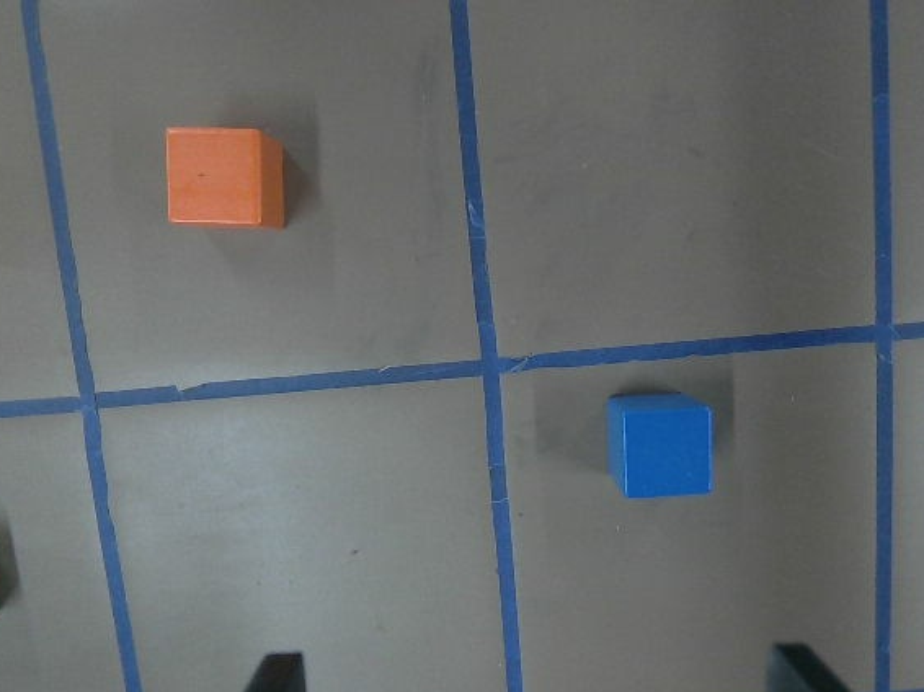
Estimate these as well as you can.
Toward the orange block at (222, 170), the blue block at (658, 431) must move in the image in this vertical direction: up.
The orange block at (222, 170) sits, compared with the blue block at (658, 431), to the left in the photo.
